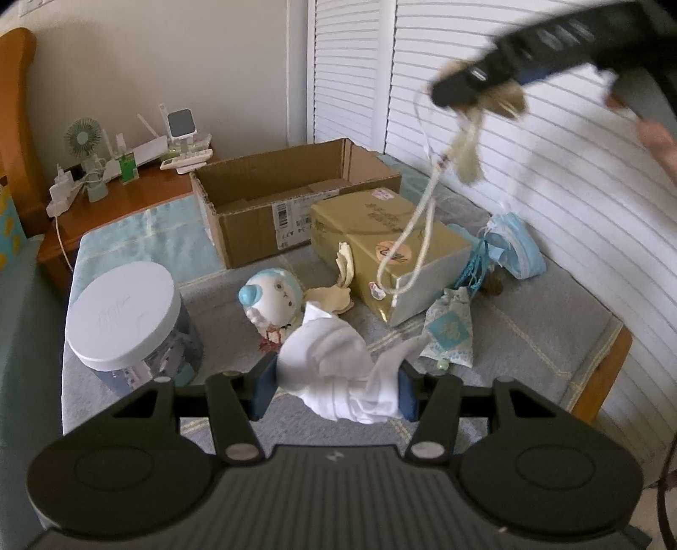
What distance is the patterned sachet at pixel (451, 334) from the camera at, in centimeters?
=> 24.0 cm
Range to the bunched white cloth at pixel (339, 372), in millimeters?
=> 128 mm
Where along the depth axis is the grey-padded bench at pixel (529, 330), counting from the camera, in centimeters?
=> 26.3 cm
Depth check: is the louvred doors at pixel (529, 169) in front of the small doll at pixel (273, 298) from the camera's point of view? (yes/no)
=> no
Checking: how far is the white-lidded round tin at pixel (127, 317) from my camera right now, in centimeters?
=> 18.1 cm
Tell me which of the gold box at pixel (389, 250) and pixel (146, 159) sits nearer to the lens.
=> the gold box at pixel (389, 250)
